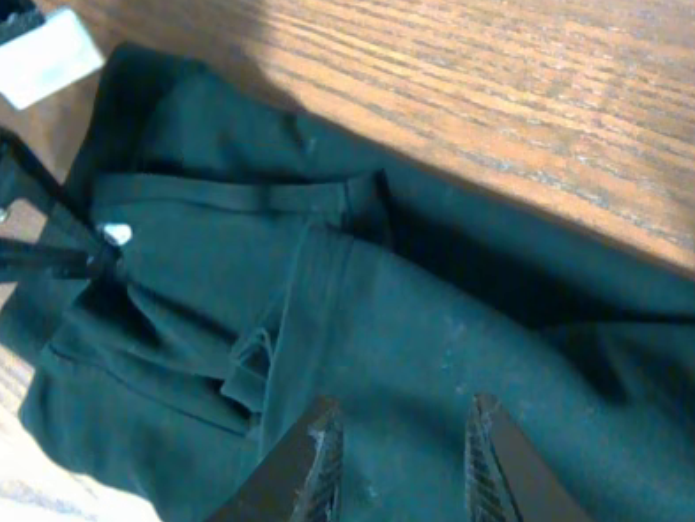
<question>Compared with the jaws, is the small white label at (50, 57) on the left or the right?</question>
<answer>left</answer>
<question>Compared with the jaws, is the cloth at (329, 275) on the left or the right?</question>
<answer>left</answer>
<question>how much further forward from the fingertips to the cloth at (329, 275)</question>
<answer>approximately 5.8 inches</answer>
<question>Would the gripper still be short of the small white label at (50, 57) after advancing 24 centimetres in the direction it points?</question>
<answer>no</answer>
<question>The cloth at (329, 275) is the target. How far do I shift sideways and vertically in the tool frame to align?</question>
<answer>1.3 inches to the left / 2.0 inches down</answer>
